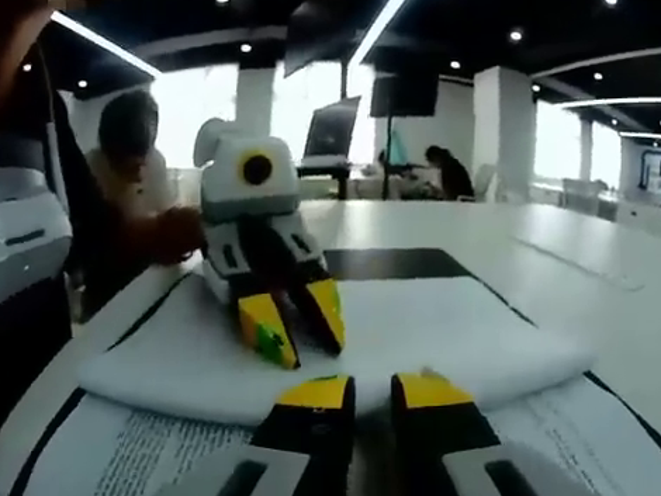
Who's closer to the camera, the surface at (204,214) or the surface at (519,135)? Closer: the surface at (204,214)
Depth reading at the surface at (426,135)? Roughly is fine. Its depth is about 175 in.
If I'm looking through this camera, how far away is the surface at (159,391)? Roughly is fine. It's roughly 5 in from the lens.
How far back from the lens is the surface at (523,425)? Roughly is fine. Somewhere near 4 in.
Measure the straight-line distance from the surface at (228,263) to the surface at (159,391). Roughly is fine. Just about 4 in.
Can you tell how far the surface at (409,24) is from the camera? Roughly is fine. 119 in or so.
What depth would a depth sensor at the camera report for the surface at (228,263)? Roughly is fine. Depth: 8 in.
